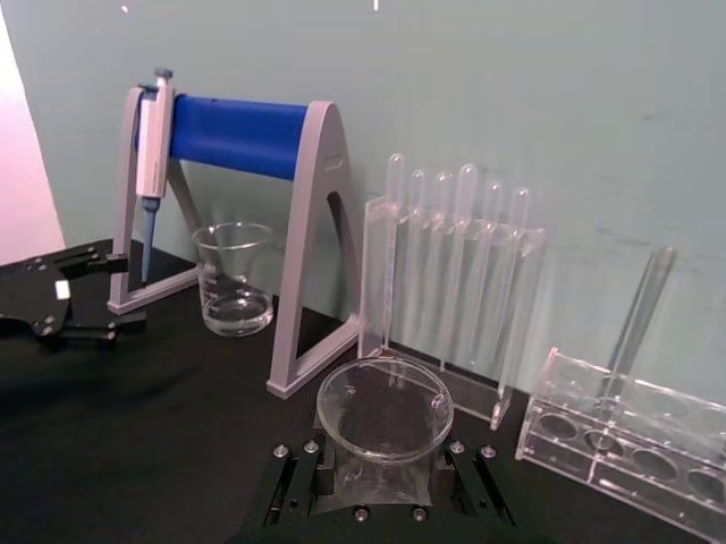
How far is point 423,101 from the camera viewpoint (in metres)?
0.419

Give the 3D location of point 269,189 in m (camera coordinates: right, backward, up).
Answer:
(-0.118, -0.581, 0.108)

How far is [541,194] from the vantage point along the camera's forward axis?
1.269ft

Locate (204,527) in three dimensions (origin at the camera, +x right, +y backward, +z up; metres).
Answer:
(-0.109, -0.309, -0.179)

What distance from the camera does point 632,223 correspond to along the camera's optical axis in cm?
35.4

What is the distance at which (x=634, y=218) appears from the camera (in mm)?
352

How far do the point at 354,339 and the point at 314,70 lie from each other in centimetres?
29.9

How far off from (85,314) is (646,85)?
2.091 feet

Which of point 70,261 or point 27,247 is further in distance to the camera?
point 27,247

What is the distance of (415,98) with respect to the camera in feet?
1.385

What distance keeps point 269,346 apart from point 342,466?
1.263 ft

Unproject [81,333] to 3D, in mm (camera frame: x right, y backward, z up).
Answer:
(-211, -335, -46)

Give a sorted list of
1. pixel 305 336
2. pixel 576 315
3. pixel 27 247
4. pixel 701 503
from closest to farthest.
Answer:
pixel 701 503, pixel 576 315, pixel 305 336, pixel 27 247

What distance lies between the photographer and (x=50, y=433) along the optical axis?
382mm

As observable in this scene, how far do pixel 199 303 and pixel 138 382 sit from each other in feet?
0.550

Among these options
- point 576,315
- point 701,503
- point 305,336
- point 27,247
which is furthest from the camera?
point 27,247

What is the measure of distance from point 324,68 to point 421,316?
28.5 cm

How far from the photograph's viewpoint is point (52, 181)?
929mm

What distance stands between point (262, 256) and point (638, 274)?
0.368 metres

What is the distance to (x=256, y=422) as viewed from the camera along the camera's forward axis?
0.403m

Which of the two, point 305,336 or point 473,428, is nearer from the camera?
point 473,428

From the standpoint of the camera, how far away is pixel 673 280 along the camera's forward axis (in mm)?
351

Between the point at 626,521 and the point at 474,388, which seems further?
the point at 474,388
